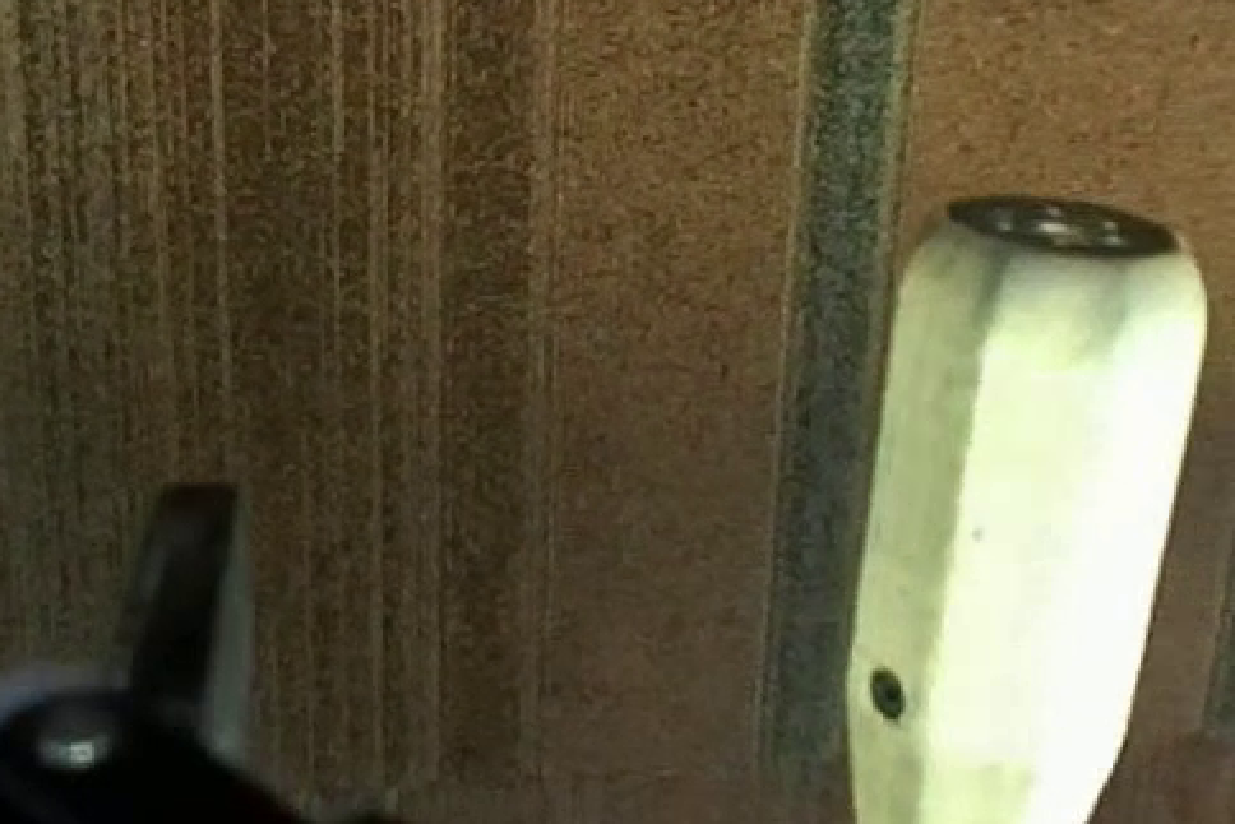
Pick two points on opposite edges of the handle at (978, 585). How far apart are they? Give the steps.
True size ~ 3.4 cm
Endpoints: (861, 571), (1152, 607)
Size in the image = sqrt((1152 - 861)**2 + (607 - 571)**2) = 293 px
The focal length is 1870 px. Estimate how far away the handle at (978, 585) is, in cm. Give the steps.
Depth = focal length * true size / size in the image = 1870 * 3.4 / 293 = 21.7 cm
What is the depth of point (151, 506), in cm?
106.6
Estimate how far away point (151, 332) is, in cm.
102.9
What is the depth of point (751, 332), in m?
1.084
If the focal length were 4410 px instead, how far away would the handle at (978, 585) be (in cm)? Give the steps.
Depth = focal length * true size / size in the image = 4410 * 3.4 / 293 = 51.2 cm
